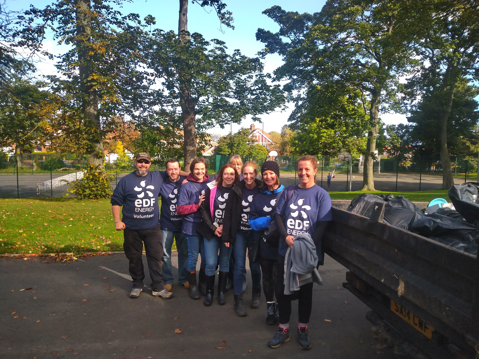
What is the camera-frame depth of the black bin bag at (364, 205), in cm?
335.7
